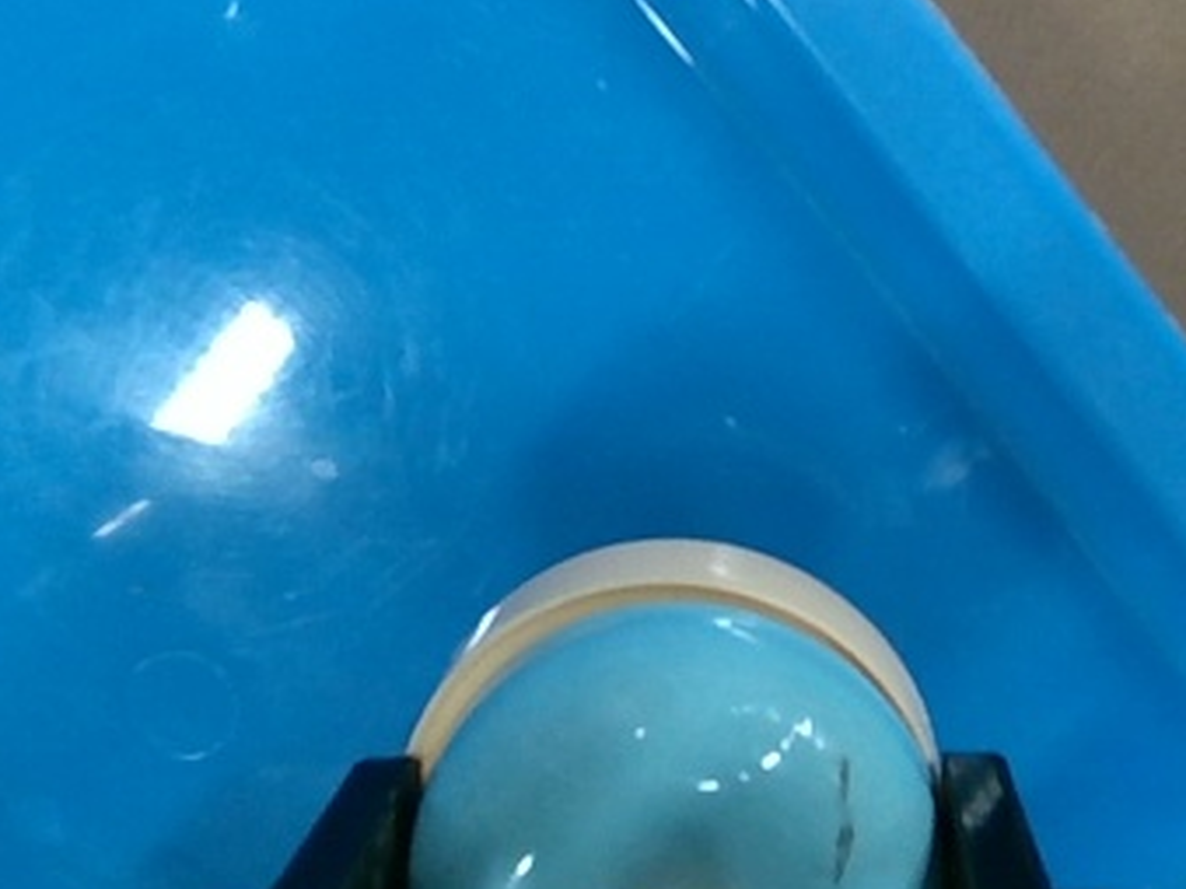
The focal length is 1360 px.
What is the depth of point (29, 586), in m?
0.186
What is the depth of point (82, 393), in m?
0.181
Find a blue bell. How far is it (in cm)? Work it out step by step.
Position in the image: (669, 876)
Edge pixels: (411, 847), (935, 847)
Span in the image = 935 − 411 = 524 px
Physical span ≈ 5.2 cm
Depth = focal length × physical span ÷ span in the image = 1360 × 5.2 ÷ 524 = 13.5 cm
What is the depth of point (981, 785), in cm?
14.4
